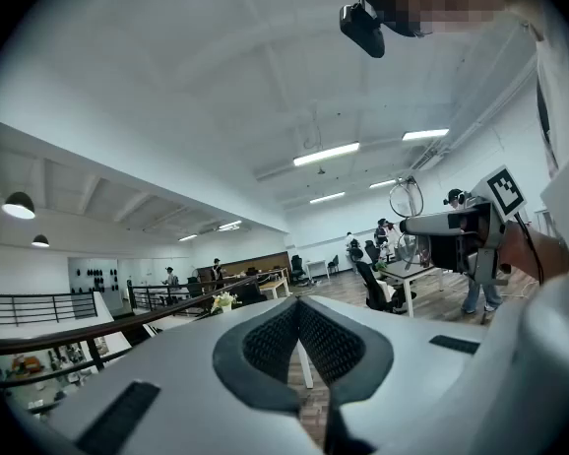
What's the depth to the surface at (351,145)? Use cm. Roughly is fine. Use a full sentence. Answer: The surface at (351,145) sits 230 cm from the camera.
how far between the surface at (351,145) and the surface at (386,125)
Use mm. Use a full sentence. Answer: The surface at (351,145) and the surface at (386,125) sit about 1730 mm from each other.
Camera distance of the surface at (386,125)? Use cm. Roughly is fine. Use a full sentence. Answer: The camera sees the surface at (386,125) at a depth of 275 cm.
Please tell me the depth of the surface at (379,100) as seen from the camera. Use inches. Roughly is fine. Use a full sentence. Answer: The camera sees the surface at (379,100) at a depth of 82 in.
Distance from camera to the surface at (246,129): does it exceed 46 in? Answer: Yes.
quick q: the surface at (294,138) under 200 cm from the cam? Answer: No.
